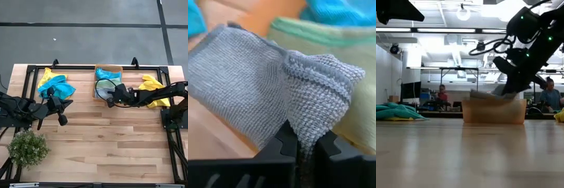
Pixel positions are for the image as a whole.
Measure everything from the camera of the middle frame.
Operator: What's the camera depth reading for the point at (x=322, y=120)? [cm] Just the number.
Robot: 7.9
Operator: If you measured from the camera, would the point at (x=248, y=169) or the point at (x=317, y=123) be closer?
Robot: point at (x=248, y=169)
Operator: For this image, determine the depth of the point at (x=198, y=104). [cm] Just the number.
Robot: 22.6
Operator: Give me the range from the camera to the point at (x=245, y=14). [cm] Just the number.
Robot: 28.8
Operator: For this image, determine the depth of the point at (x=294, y=69). [cm] Just the number.
Robot: 8.7
Operator: How far is the point at (x=360, y=73) from me, looking through this camera? [cm] Just the number.
Robot: 9.1
Operator: Not the pixel distance, the real one: how far is the point at (x=245, y=14) from the point at (x=294, y=69)? [cm] Just the number.
Robot: 24.5
Operator: Find the distance between the point at (x=317, y=123) and the point at (x=322, y=120). [cm] Just the number.
Robot: 0.3
